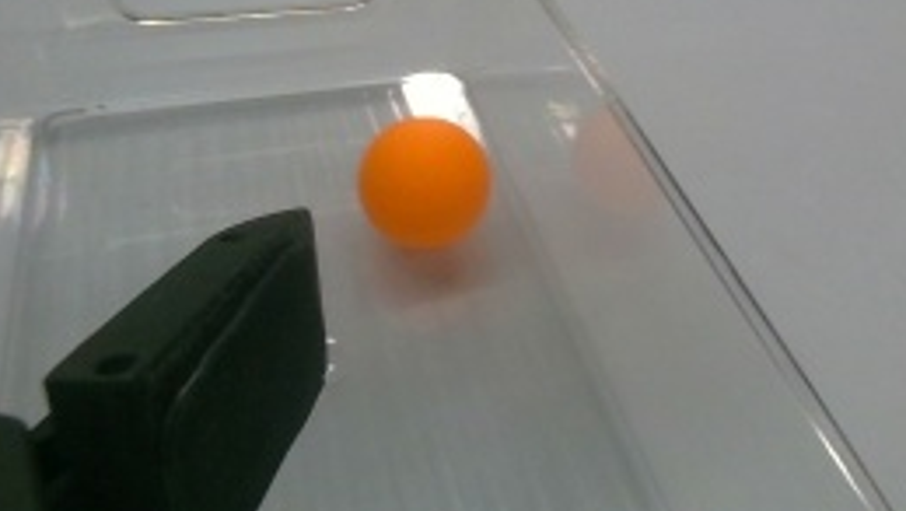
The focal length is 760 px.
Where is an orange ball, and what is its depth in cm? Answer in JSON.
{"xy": [421, 183], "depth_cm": 22.2}
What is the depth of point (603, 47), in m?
0.350
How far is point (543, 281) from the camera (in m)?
0.249
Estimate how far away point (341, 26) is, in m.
0.333
